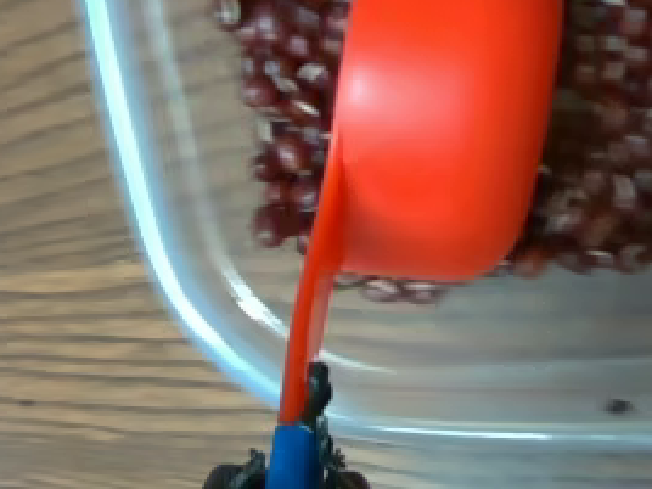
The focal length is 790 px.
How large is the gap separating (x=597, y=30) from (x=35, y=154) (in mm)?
161

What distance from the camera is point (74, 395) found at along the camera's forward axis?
0.803ft

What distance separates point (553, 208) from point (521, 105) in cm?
3.7

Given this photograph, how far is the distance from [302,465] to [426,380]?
121 mm

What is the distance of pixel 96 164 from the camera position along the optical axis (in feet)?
0.727

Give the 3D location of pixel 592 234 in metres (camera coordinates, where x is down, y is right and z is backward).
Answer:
(-0.002, 0.050, -0.149)

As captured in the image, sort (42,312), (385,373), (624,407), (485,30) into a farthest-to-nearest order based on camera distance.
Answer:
(42,312) > (385,373) > (624,407) > (485,30)

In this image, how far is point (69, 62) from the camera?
0.217 m

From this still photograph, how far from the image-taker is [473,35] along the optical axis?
0.116 m

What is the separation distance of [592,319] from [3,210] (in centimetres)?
17.1

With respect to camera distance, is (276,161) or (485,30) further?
(276,161)

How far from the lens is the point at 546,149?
0.485ft

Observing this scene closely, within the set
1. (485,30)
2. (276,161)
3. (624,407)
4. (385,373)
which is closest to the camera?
(485,30)

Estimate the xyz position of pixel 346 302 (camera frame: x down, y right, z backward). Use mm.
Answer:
(15, 5, -201)

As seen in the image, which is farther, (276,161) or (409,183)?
(276,161)

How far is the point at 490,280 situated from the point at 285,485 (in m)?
0.116

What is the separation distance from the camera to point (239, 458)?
8.91 inches

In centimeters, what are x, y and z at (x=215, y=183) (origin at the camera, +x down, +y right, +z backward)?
(-1.1, -2.0, -13.9)

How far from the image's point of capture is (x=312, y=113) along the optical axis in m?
0.144

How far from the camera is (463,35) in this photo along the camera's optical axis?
0.382 ft

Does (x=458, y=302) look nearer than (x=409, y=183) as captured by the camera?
No

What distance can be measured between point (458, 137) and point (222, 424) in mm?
137

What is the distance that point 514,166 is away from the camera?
0.122 meters
